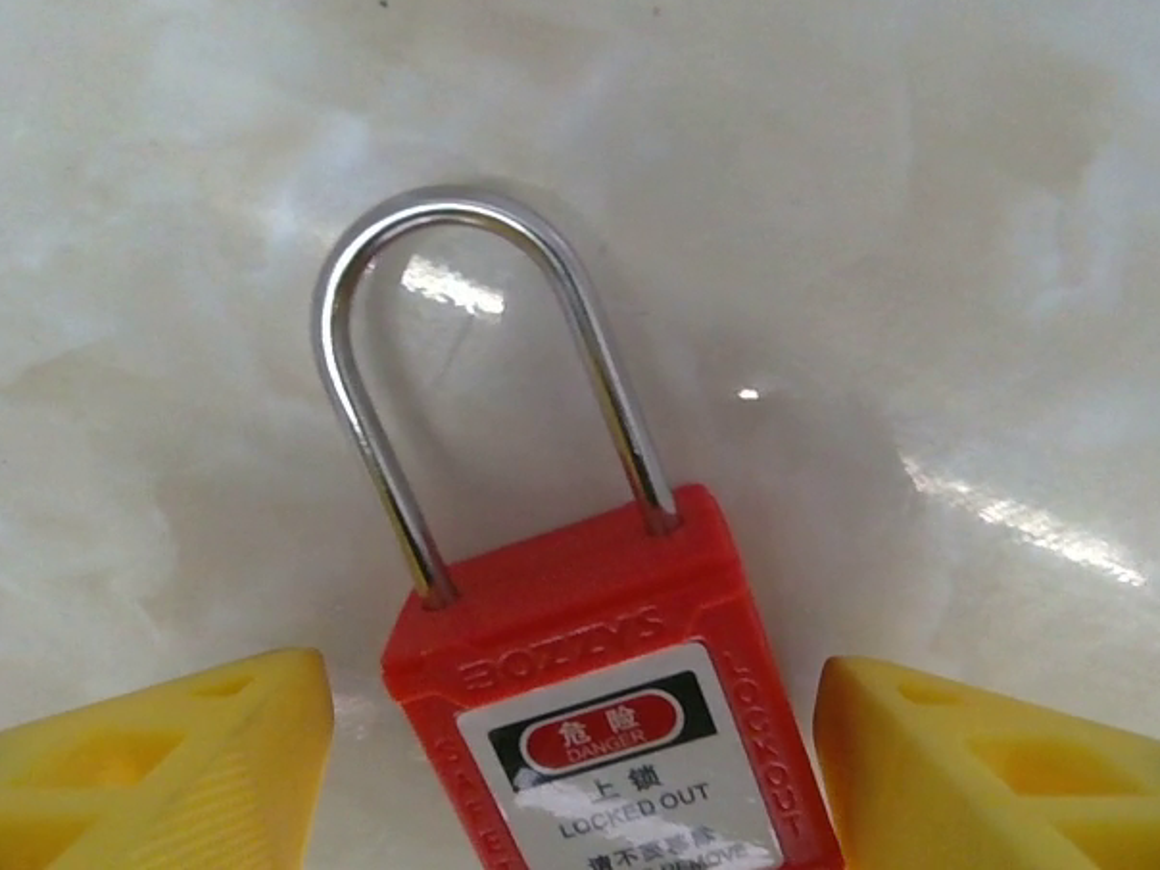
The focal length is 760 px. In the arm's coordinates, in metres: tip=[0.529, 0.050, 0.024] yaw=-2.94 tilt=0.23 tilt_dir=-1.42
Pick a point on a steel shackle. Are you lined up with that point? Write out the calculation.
Steel shackle: pixel (419, 208)
Spot straight below the gripper: (573, 691)
Offset right in the picture ≈ -0.018 m
Offset up in the picture ≈ 0.058 m
Picture right, in the arm's axes = (cos(yaw), sin(yaw)) = (cos(-2.94), sin(-2.94)) = (-0.980, -0.200)
Picture up, in the arm's axes = (-sin(yaw), cos(yaw)) = (0.200, -0.980)
Move = offset right × picture right + offset up × picture up = -0.018 × (-0.980, -0.200) + 0.058 × (0.200, -0.980) = (0.029, -0.053) m
Goal = tip + move = (0.529, 0.050) + (0.029, -0.053) = (0.558, -0.003) m
Distance to move = √(0.029² + (-0.053)²) = 0.060 m
Lined up (within 0.02 m)? 0.060 ≥ 0.02, so no
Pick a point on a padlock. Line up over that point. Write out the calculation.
Padlock: pixel (582, 676)
Spot straight below the gripper: (573, 691)
Offset right in the picture ≈ 0.001 m
Offset up in the picture ≈ 0.010 m
Picture right, in the arm's axes = (cos(yaw), sin(yaw)) = (cos(-2.94), sin(-2.94)) = (-0.980, -0.200)
Picture up, in the arm's axes = (-sin(yaw), cos(yaw)) = (0.200, -0.980)
Move = offset right × picture right + offset up × picture up = 0.001 × (-0.980, -0.200) + 0.010 × (0.200, -0.980) = (0.001, -0.010) m
Goal = tip + move = (0.529, 0.050) + (0.001, -0.010) = (0.530, 0.040) m
Distance to move = √(0.001² + (-0.010)²) = 0.010 m
Lined up before the move (within 0.02 m)? 0.010 < 0.02, so yes
